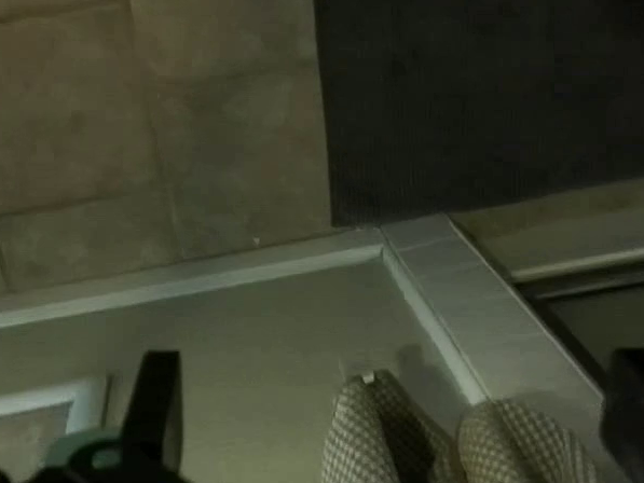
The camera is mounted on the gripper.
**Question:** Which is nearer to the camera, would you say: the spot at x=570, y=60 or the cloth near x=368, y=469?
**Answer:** the cloth near x=368, y=469

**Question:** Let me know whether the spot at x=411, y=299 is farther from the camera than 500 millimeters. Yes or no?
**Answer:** yes

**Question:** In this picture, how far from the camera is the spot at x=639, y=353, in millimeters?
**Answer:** 160 millimeters

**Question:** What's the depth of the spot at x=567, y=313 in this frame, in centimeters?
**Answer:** 127.6 centimeters

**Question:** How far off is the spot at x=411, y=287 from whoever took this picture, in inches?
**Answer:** 45.9 inches

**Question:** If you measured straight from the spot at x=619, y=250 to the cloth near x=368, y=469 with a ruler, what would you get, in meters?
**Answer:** 0.927 meters

